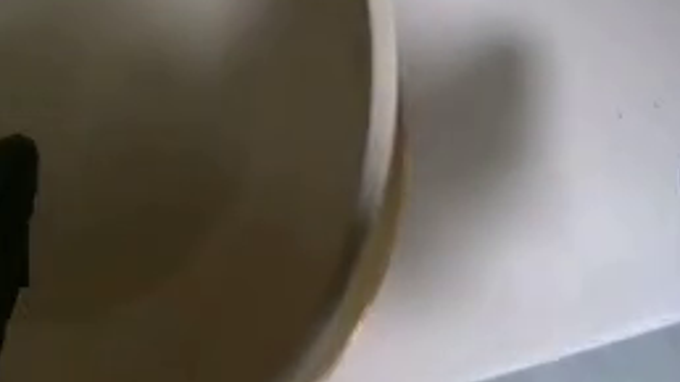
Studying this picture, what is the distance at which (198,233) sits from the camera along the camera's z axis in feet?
0.563

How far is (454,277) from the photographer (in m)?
0.184

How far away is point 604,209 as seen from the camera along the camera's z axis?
0.179 metres

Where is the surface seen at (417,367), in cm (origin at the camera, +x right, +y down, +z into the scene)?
(1.6, 3.7, 18.5)

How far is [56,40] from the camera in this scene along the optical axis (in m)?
0.177

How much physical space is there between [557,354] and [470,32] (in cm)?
6.9

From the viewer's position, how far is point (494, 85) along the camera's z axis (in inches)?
7.16

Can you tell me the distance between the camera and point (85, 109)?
178 mm

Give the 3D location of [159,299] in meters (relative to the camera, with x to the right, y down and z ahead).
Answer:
(-0.035, 0.021, 0.166)

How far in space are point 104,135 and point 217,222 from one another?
0.031 metres

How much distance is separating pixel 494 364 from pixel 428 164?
0.145ft

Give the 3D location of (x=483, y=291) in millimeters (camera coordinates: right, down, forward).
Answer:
(30, 21, 183)

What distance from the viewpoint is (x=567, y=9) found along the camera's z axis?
179mm

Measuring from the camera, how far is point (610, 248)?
0.179 meters

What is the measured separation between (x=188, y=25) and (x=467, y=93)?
60 millimetres

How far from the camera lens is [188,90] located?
6.90 inches

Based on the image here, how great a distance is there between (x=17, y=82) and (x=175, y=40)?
0.113ft

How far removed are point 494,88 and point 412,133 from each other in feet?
0.063
